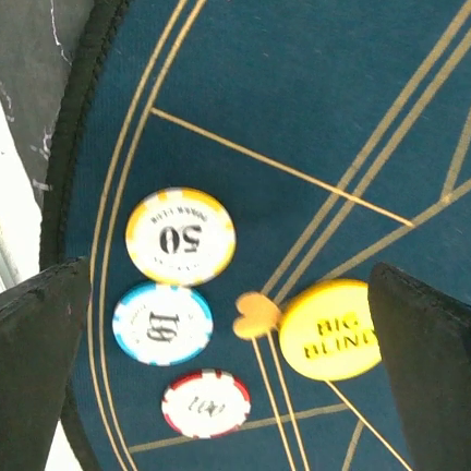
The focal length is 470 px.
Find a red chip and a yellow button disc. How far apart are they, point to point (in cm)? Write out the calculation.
Red chip: at (206, 402), depth ≈ 21.2 cm
Yellow button disc: at (331, 329), depth ≈ 19.7 cm
Offset in the image plane ≈ 6.5 cm
Depth offset = 21.2 − 19.7 = 1.5 cm
Total distance = √(offset in the image plane² + depth offset²) = √(6.5² + 1.5²) = 6.7 cm
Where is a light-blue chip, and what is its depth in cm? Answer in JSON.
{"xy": [162, 323], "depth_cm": 18.8}
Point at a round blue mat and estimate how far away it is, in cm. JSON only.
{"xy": [458, 110], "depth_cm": 16.5}
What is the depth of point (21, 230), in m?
0.20
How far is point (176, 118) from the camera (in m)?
0.16
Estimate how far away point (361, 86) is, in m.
0.16
